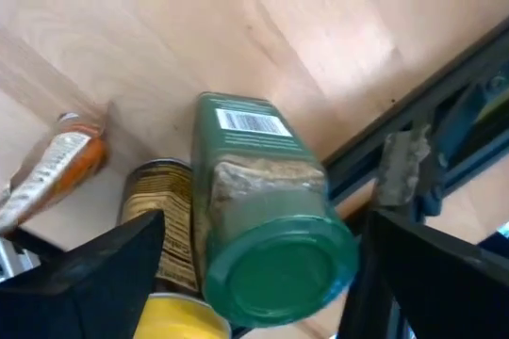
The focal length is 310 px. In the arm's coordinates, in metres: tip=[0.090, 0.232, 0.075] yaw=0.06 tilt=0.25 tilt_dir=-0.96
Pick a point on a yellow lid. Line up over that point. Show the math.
Yellow lid: at (178, 316)
Going straight down, the gripper lands at: (270, 222)
Error right in the image ≈ -0.034 m
Error up in the image ≈ -0.013 m
Image right, in the arm's axes = (cos(yaw), sin(yaw)) = (cos(0.06), sin(0.06)) = (0.998, 0.060)
Image up, in the arm's axes = (-sin(yaw), cos(yaw)) = (-0.060, 0.998)
Move = error right × image right + error up × image up = -0.034 × (0.998, 0.060) + (-0.013) × (-0.060, 0.998) = (-0.033, -0.015) m
Goal = tip + move = (0.090, 0.232) + (-0.033, -0.015) = (0.057, 0.217) m
Length of the move = √((-0.033)² + (-0.015)²) = 0.036 m
Lined up already (within 0.02 m)? 0.036 ≥ 0.02, so no
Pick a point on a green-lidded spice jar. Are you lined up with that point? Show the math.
Green-lidded spice jar: at (276, 245)
Going straight down, the gripper lands at: (270, 222)
Error right in the image ≈ -0.005 m
Error up in the image ≈ 0.015 m, ignoring height (the point only appears below the landing spot because of the viewpoint)
Image right, in the arm's axes = (cos(yaw), sin(yaw)) = (cos(0.06), sin(0.06)) = (0.998, 0.060)
Image up, in the arm's axes = (-sin(yaw), cos(yaw)) = (-0.060, 0.998)
Move = error right × image right + error up × image up = -0.005 × (0.998, 0.060) + 0.015 × (-0.060, 0.998) = (-0.006, 0.015) m
Goal = tip + move = (0.090, 0.232) + (-0.006, 0.015) = (0.084, 0.247) m
Length of the move = √((-0.006)² + 0.015²) = 0.016 m
Lined up (within 0.02 m)? 0.016 < 0.02, so yes
